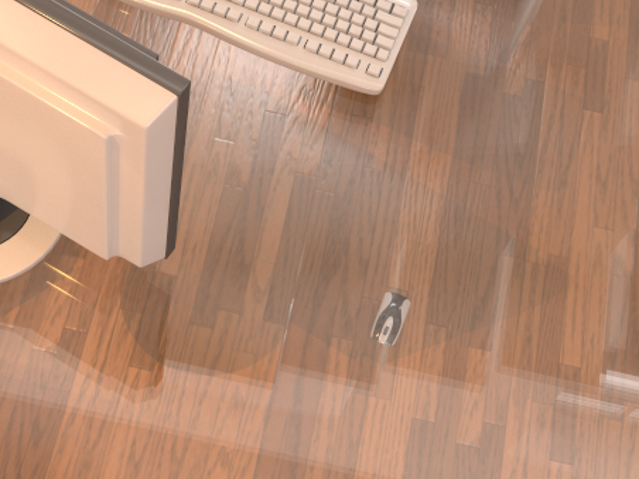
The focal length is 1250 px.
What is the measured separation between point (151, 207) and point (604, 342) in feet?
2.08

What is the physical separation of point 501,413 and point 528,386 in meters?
0.05

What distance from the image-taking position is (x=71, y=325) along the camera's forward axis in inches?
61.1

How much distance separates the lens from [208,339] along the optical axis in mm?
1569

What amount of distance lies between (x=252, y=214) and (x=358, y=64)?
0.92 ft

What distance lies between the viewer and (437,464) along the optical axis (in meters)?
1.54

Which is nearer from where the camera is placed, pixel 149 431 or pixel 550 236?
pixel 149 431

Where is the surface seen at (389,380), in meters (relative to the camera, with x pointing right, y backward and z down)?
(0.09, -1.58, 0.18)

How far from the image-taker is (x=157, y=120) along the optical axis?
4.10 feet

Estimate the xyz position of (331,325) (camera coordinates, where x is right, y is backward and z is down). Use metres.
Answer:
(0.02, -1.60, 0.11)

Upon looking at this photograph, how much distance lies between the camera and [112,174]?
135 centimetres

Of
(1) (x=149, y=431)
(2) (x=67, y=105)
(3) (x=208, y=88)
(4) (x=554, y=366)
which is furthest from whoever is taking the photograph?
(3) (x=208, y=88)

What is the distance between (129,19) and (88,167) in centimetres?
48

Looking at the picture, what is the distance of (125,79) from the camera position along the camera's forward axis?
4.08ft

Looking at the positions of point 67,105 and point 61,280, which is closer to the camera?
point 67,105

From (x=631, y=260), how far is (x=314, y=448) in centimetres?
52

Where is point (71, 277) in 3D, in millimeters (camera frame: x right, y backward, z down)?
(-313, -1580, 48)

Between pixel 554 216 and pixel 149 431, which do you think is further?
pixel 554 216

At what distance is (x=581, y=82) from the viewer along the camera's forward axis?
183cm

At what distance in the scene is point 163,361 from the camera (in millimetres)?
1547

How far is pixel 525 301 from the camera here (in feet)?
5.44

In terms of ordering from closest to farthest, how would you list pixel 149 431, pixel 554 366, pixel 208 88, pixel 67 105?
pixel 67 105 → pixel 149 431 → pixel 554 366 → pixel 208 88

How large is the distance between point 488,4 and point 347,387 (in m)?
0.66
